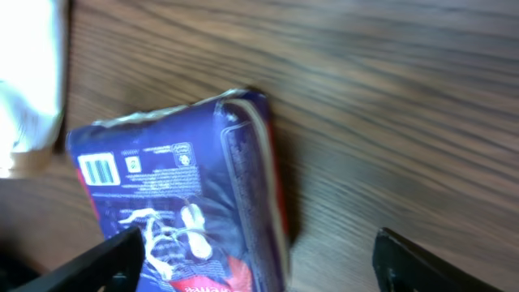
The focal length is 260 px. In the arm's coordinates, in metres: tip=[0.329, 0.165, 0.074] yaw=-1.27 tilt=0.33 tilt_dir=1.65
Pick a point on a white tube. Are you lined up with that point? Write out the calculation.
White tube: at (29, 81)
Spot straight below the gripper: (299, 157)
Error right in the picture ≈ -0.204 m
Error up in the picture ≈ 0.042 m
Picture right, in the arm's axes = (cos(yaw), sin(yaw)) = (cos(-1.27), sin(-1.27)) = (0.296, -0.955)
Picture up, in the arm's axes = (-sin(yaw), cos(yaw)) = (0.955, 0.296)
Move = error right · picture right + error up · picture up = -0.204 · (0.296, -0.955) + 0.042 · (0.955, 0.296) = (-0.020, 0.207) m
Goal = tip + move = (0.329, 0.165) + (-0.020, 0.207) = (0.309, 0.372) m
Length of the move = √((-0.020)² + 0.207²) = 0.208 m
Lined up (within 0.02 m)? 0.208 ≥ 0.02, so no
